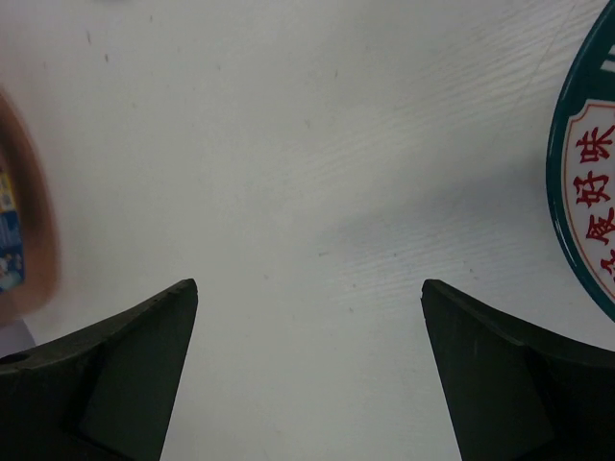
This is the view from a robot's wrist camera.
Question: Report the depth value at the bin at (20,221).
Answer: ~17.4 inches

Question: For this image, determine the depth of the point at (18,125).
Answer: ~17.3 inches

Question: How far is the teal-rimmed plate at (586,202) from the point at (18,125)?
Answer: ~21.8 inches

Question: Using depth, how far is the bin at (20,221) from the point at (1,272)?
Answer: ~2.4 inches

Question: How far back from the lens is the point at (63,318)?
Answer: ~22.1 inches

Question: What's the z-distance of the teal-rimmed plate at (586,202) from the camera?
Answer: ~6.1 inches

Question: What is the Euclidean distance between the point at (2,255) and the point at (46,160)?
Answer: ~4.7 inches

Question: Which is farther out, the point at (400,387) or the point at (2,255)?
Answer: the point at (2,255)

